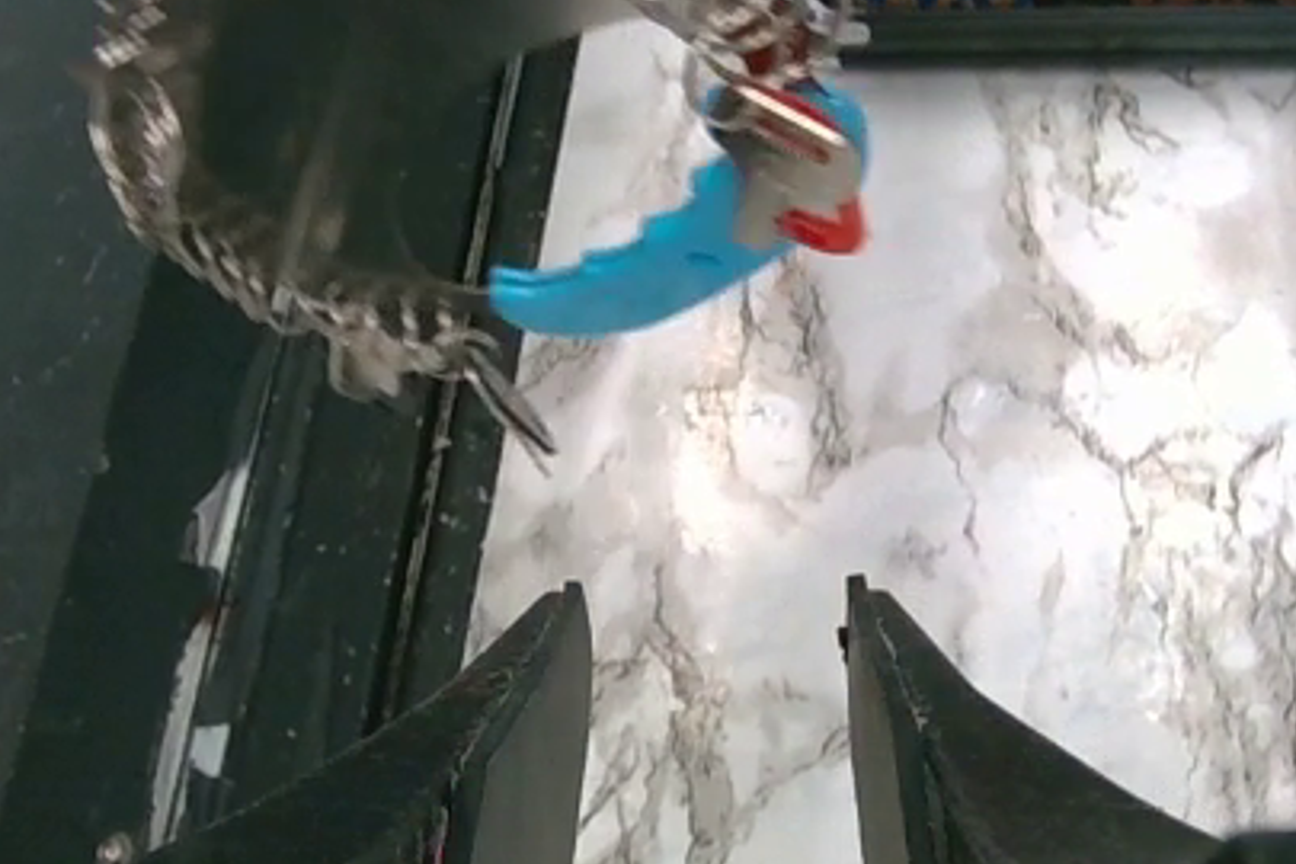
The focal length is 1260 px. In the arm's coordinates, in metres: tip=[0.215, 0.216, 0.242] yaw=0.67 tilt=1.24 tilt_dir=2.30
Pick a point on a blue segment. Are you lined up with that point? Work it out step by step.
Blue segment: at (683, 257)
Going straight down, the gripper lands at: (881, 806)
Gap right in the image ≈ -0.013 m
Gap up in the image ≈ 0.071 m
Image right, in the arm's axes = (cos(yaw), sin(yaw)) = (cos(0.67), sin(0.67)) = (0.784, 0.621)
Image up, in the arm's axes = (-sin(yaw), cos(yaw)) = (-0.621, 0.784)
Move = gap right * image right + gap up * image up = -0.013 * (0.784, 0.621) + 0.071 * (-0.621, 0.784) = (-0.054, 0.048) m
Target = tip + move = (0.215, 0.216) + (-0.054, 0.048) = (0.161, 0.264) m
Distance to move = sqrt((-0.054)^2 + 0.048^2) = 0.072 m
Lined up (within 0.02 m)? 0.072 >= 0.02, so no
